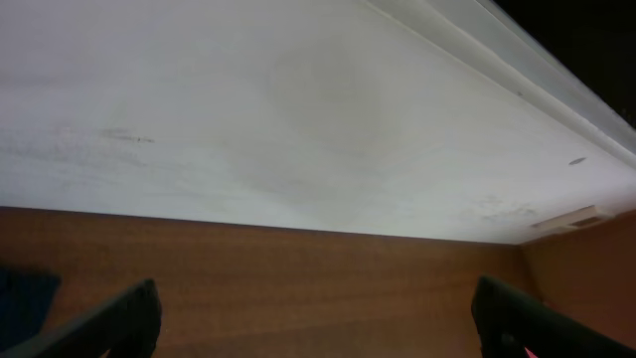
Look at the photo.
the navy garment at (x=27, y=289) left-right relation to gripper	Left.
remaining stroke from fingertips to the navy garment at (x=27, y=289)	15.4cm.
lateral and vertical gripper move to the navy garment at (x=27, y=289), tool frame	Left 27.5cm and down 15.4cm.
